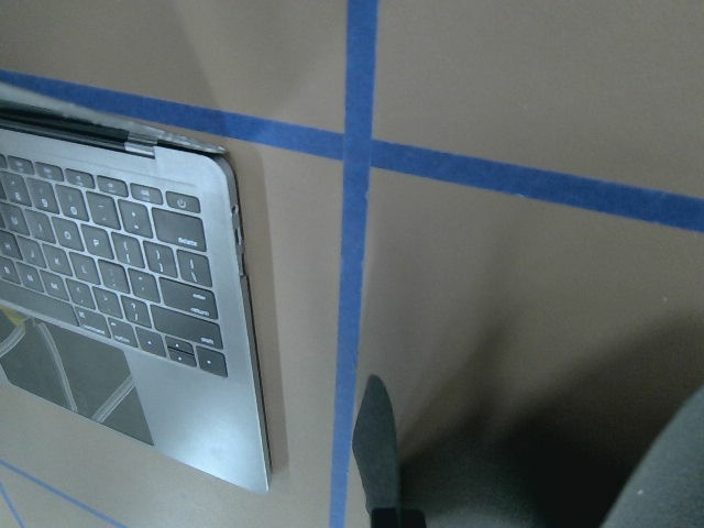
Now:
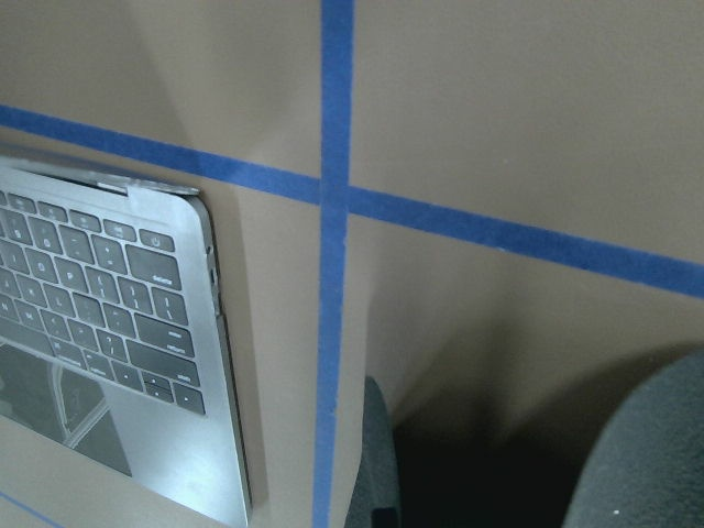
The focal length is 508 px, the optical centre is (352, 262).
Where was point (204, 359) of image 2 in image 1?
[227, 320]
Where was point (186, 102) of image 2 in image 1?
[213, 63]
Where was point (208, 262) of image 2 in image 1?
[233, 221]
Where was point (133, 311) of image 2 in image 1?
[158, 275]
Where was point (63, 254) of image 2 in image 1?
[89, 221]
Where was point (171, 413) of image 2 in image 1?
[193, 377]
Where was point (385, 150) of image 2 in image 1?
[408, 101]
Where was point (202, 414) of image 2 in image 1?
[225, 376]
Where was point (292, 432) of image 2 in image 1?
[312, 393]
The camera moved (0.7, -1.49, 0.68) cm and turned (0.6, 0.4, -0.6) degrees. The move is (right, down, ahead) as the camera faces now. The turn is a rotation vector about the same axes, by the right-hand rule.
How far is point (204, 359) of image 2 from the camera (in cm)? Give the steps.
In image 1: (227, 320)
Lens distortion: small
With the camera's turn undone = (227, 320) rotated by (-0.6, -0.4, 0.6) degrees = (222, 324)
Disparity in y = 324 - 359 = -35 px
Pixels from centre = 324 - 262 = 62 px
Depth = (focal length * move down - pixels from centre * move ahead) / disparity = (508 * (-1.49) - 62 * 0.68) / (-35) = (-756.92 - 42.16) / (-35) = -799.08 / (-35) = 22.8 cm
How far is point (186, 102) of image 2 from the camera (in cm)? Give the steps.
In image 1: (213, 63)
Lens distortion: small
With the camera's turn undone = (213, 63) rotated by (-0.6, -0.4, 0.6) degrees = (212, 67)
Disparity in y = 67 - 102 = -35 px
Pixels from centre = 67 - 262 = -195 px
Depth = (focal length * move down - pixels from centre * move ahead) / disparity = (508 * (-1.49) - (-195) * 0.68) / (-35) = (-756.92 - (-132.6)) / (-35) = -624.32 / (-35) = 17.8 cm
